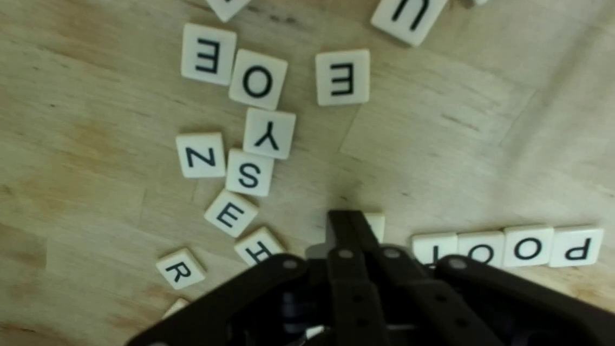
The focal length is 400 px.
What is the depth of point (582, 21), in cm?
12.9
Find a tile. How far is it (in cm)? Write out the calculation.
Location: (260, 71)
Edges: (251, 105), (263, 54)
Size in the image = √((263 - 251)² + (105 - 54)²) = 52 px
Actual size ≈ 1.8 cm
Distance = focal length × actual size / size in the image = 400 × 1.8 / 52 = 13.8 cm
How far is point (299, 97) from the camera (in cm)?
15.0
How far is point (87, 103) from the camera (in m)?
0.159
